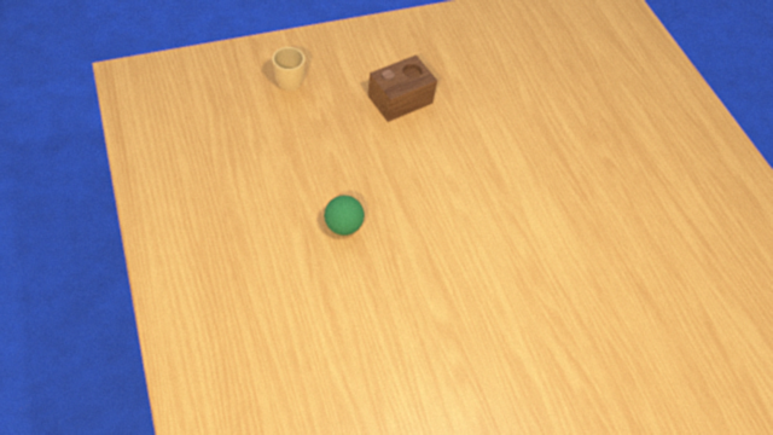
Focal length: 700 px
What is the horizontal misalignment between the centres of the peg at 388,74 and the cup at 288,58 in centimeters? Roughly 15.7 cm
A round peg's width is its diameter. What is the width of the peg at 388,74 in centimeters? Roughly 1.9 cm
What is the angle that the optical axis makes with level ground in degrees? Roughly 57°
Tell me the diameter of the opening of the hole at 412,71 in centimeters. Roughly 3.1 cm
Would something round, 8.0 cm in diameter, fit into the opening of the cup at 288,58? No
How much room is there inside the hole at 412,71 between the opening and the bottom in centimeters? Roughly 1.0 cm
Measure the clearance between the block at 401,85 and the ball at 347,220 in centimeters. Roughly 17.7 cm
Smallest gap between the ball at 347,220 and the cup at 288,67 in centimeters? Roughly 23.1 cm
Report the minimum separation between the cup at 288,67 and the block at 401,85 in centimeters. Roughly 10.3 cm
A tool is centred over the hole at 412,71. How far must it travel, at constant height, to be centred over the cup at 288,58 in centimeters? Roughly 19.4 cm
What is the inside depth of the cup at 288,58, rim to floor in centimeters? Roughly 5.2 cm
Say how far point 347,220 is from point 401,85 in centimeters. Roughly 25.8 cm
